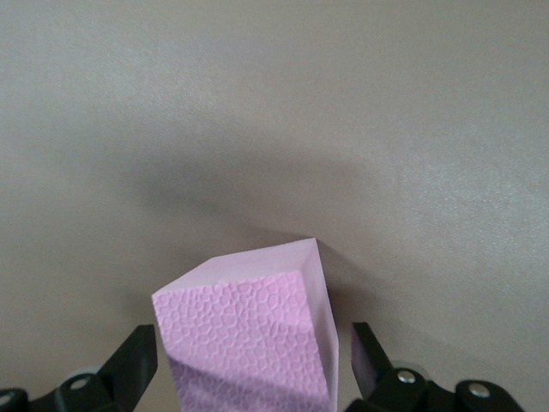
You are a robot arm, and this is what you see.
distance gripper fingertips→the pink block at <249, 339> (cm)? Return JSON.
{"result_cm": 4.7}
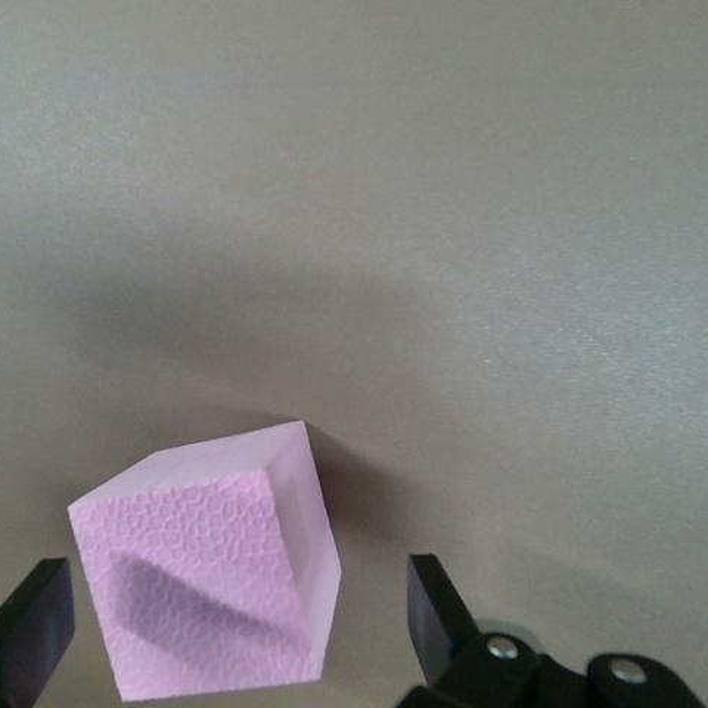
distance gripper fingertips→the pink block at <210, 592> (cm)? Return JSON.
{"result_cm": 1.3}
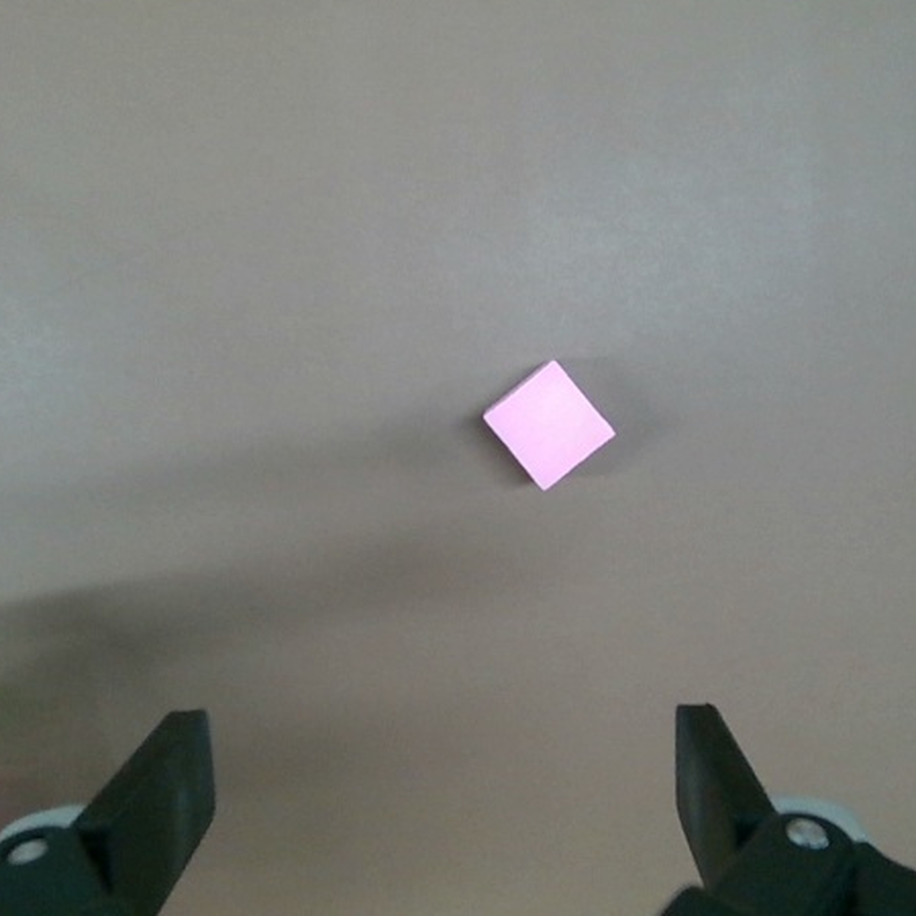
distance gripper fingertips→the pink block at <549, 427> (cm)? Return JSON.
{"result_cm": 35.0}
